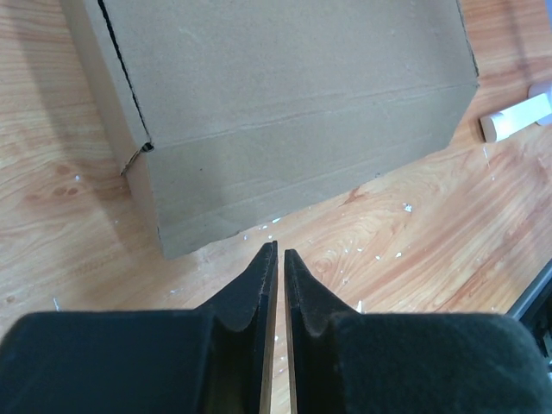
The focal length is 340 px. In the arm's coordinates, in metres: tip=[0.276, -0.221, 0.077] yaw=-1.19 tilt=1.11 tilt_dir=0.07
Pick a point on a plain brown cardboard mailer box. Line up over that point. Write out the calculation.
Plain brown cardboard mailer box: at (247, 111)
Where the gripper would land: (223, 253)
Offset right in the image ≈ -0.019 m, ignoring height (the point only appears right of the landing spot because of the viewpoint)
Offset up in the image ≈ 0.061 m
Image right, in the arm's axes = (cos(yaw), sin(yaw)) = (cos(-1.19), sin(-1.19)) = (0.372, -0.928)
Image up, in the arm's axes = (-sin(yaw), cos(yaw)) = (0.928, 0.372)
Move = offset right × image right + offset up × image up = -0.019 × (0.372, -0.928) + 0.061 × (0.928, 0.372) = (0.050, 0.040) m
Goal = tip + move = (0.276, -0.221) + (0.050, 0.040) = (0.326, -0.181) m
Length of the move = √(0.050² + 0.040²) = 0.064 m
Lined up before the move (within 0.02 m)? 0.064 ≥ 0.02, so no
